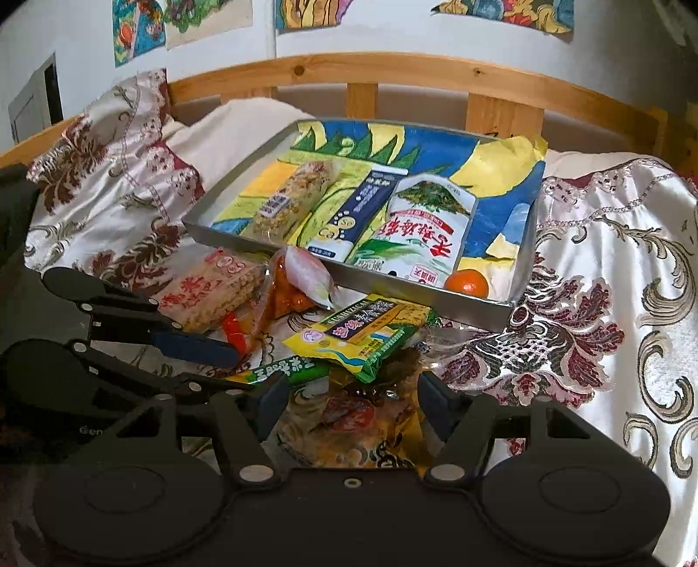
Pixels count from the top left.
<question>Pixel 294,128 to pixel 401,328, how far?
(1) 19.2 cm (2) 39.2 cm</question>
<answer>2</answer>
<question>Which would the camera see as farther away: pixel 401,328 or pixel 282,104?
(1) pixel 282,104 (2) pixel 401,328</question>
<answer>1</answer>
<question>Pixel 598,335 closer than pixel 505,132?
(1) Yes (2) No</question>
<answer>1</answer>
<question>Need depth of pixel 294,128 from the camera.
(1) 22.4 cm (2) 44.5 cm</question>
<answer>2</answer>
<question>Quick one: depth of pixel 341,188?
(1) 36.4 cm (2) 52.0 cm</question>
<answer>1</answer>
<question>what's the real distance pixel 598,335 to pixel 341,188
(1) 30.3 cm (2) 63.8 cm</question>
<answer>1</answer>
